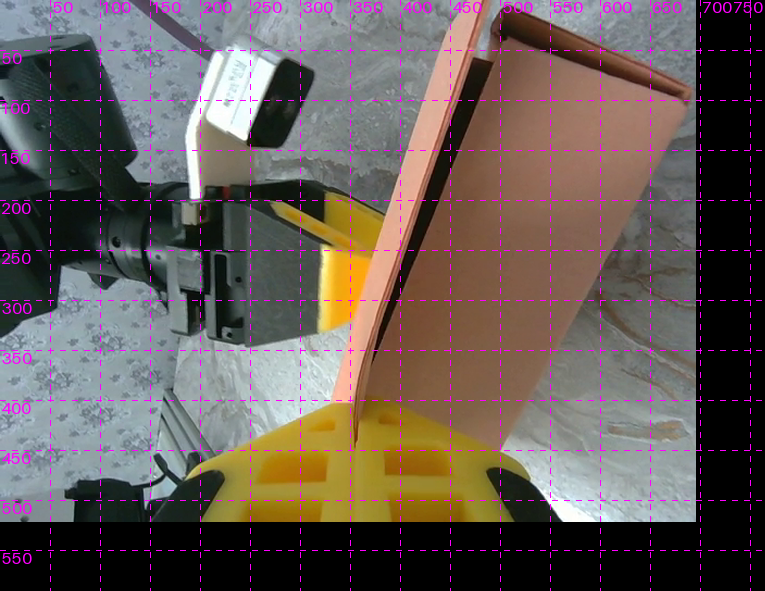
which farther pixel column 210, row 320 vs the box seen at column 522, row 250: Pixel column 210, row 320.
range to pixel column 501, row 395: 9.2 cm.
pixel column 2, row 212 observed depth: 19.4 cm.
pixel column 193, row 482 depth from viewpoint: 6.2 cm.
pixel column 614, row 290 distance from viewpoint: 15.8 cm.
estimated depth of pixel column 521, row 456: 18.1 cm.
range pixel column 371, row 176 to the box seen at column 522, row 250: 22.3 cm.
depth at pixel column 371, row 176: 29.5 cm.
